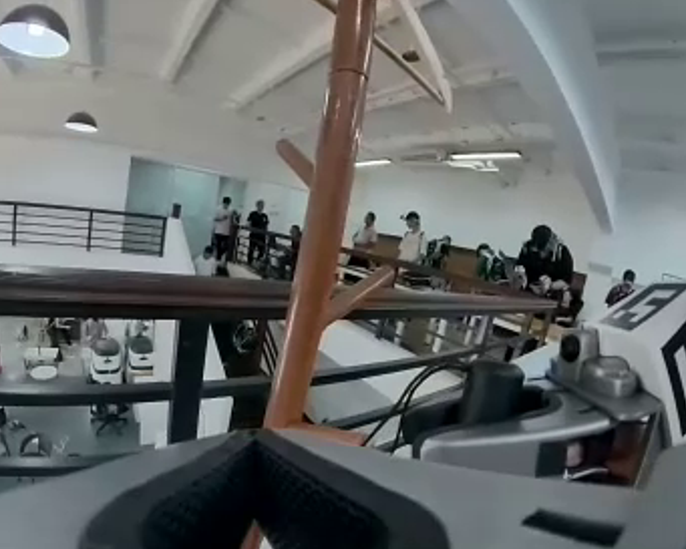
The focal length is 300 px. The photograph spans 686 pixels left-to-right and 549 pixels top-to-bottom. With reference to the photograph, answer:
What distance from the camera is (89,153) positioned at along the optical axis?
382.7cm

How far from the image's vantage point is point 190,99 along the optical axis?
15.580ft

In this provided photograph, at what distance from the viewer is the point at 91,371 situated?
3.84 metres

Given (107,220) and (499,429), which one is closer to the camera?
(499,429)

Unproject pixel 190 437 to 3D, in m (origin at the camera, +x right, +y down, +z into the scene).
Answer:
(-0.302, 0.351, 0.533)

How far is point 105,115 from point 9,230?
269.6cm

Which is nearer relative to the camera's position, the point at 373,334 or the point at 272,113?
the point at 373,334

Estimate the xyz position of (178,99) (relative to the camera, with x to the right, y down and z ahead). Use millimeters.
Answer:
(-2836, -3337, 4595)

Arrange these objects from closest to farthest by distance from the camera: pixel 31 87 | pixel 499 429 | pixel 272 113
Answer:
pixel 499 429, pixel 31 87, pixel 272 113

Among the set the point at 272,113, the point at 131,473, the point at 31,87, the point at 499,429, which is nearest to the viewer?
the point at 131,473

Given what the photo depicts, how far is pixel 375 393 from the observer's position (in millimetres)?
3458

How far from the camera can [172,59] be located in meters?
3.67

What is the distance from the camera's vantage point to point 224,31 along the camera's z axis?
3270 millimetres

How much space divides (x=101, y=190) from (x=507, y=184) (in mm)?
7374

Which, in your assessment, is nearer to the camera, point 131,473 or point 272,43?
point 131,473

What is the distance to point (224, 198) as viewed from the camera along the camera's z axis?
591.0 cm

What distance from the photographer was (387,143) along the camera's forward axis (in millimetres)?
5993

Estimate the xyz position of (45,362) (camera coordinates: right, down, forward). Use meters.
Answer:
(-5.102, 1.622, 3.530)

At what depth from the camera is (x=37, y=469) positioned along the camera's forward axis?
32.2cm

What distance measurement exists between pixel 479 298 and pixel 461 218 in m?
5.19

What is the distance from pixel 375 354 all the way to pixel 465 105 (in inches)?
154.91

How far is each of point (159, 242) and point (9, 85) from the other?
13.082 feet

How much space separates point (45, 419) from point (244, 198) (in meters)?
5.68
